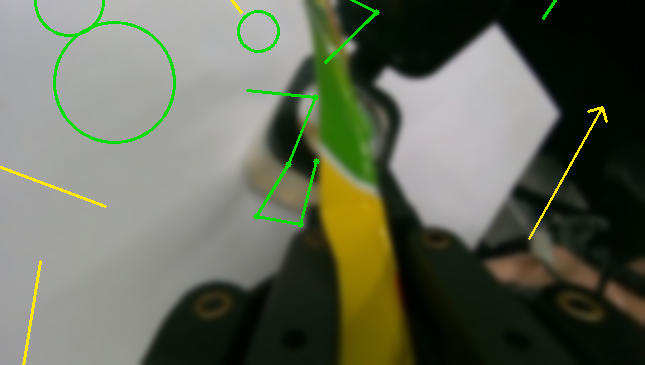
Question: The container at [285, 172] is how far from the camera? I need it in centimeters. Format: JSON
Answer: {"result_cm": 20.0}

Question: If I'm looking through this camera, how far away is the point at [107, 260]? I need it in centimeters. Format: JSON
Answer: {"result_cm": 19.6}

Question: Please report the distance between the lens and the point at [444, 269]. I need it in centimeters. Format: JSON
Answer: {"result_cm": 6.6}

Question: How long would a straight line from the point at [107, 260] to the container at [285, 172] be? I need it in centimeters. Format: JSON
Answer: {"result_cm": 11.9}

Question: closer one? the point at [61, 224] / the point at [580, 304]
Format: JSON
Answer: {"result": "point at [580, 304]"}

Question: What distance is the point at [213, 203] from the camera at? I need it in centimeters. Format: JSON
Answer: {"result_cm": 23.0}

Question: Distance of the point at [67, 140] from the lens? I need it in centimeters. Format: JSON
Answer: {"result_cm": 20.2}

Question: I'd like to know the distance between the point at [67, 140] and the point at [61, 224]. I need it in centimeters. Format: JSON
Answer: {"result_cm": 5.2}

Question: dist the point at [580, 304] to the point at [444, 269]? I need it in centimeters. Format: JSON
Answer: {"result_cm": 2.4}

